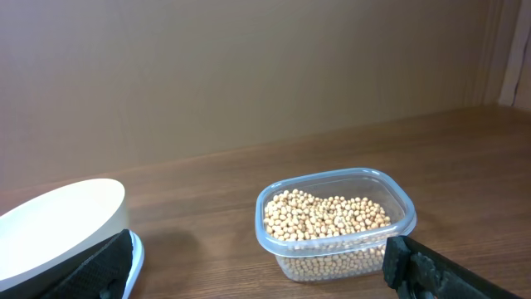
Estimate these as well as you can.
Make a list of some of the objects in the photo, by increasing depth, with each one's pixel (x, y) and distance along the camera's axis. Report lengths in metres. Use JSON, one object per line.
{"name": "clear plastic container", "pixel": [358, 254], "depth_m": 0.257}
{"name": "white container", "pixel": [57, 225], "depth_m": 0.365}

